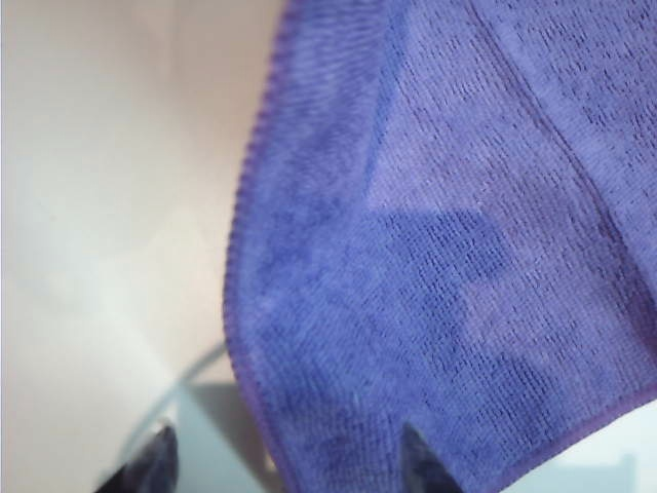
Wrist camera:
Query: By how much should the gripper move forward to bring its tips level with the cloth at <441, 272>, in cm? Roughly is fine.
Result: 8 centimeters.
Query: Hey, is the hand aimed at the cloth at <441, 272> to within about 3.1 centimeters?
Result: No.
